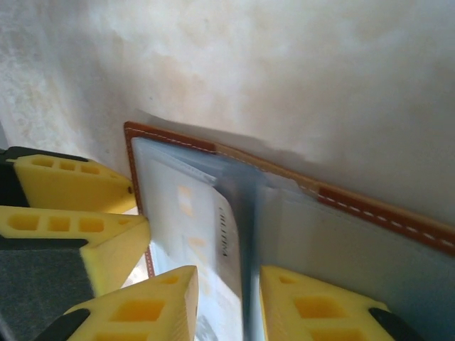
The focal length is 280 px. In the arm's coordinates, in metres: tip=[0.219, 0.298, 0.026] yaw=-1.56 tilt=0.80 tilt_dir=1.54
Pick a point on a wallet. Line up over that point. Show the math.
Wallet: pixel (228, 212)
Spot straight below the gripper: (237, 273)
Offset right in the image ≈ -0.005 m
Offset up in the image ≈ 0.022 m
Image right, in the arm's axes = (cos(yaw), sin(yaw)) = (cos(-1.56), sin(-1.56)) = (0.011, -1.000)
Image up, in the arm's axes = (-sin(yaw), cos(yaw)) = (1.000, 0.011)
Move = offset right · image right + offset up · image up = -0.005 · (0.011, -1.000) + 0.022 · (1.000, 0.011) = (0.022, 0.005) m
Target = tip + move = (0.219, 0.298) + (0.022, 0.005) = (0.241, 0.303) m
Distance to move = √(0.022² + 0.005²) = 0.023 m
Already lined up (within 0.02 m)? 0.023 ≥ 0.02, so no
